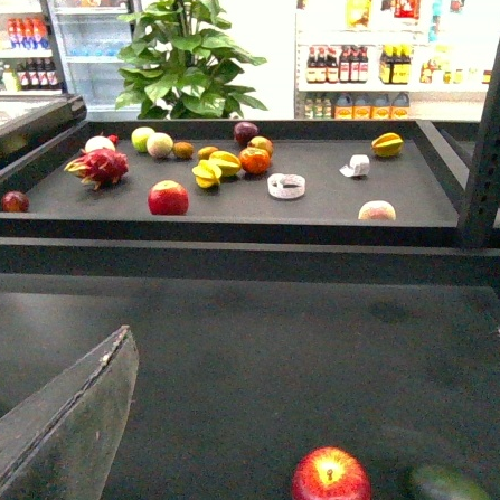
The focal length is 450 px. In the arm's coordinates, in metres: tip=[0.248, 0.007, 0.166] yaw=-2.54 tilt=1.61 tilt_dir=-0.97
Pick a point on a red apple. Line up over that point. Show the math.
Red apple: pixel (330, 475)
Where the gripper would land: below the picture
Error right in the picture ≈ 0.039 m
Error up in the picture ≈ 0.203 m
Picture right, in the arm's axes = (cos(yaw), sin(yaw)) = (cos(-2.54), sin(-2.54)) = (-0.824, -0.566)
Picture up, in the arm's axes = (-sin(yaw), cos(yaw)) = (0.566, -0.824)
Move = error right × picture right + error up × picture up = 0.039 × (-0.824, -0.566) + 0.203 × (0.566, -0.824) = (0.083, -0.189) m
Target = tip + move = (0.248, 0.007) + (0.083, -0.189) = (0.331, -0.182) m
Distance to move = √(0.083² + (-0.189)²) = 0.206 m
Already lined up (within 0.02 m)? 0.206 ≥ 0.02, so no
